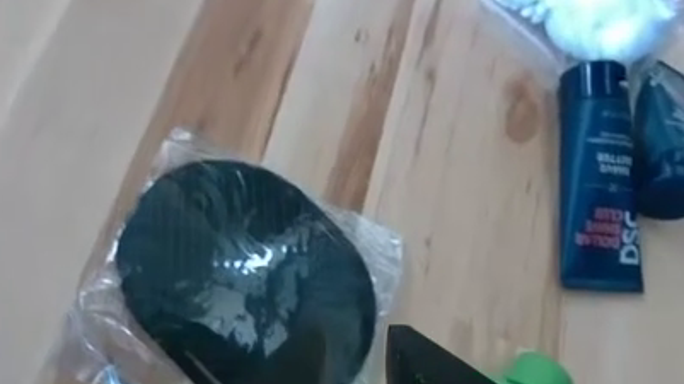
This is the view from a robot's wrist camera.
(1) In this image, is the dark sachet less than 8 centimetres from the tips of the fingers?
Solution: no
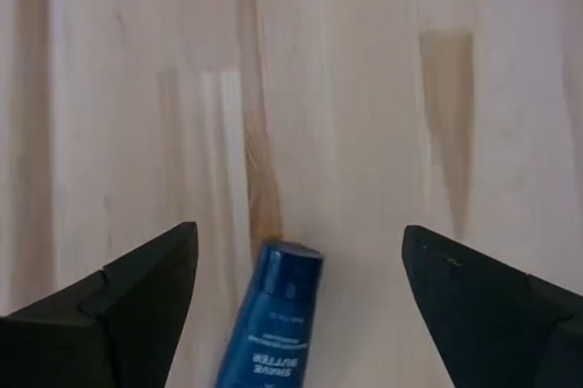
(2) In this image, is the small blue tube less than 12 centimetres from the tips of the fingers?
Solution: yes
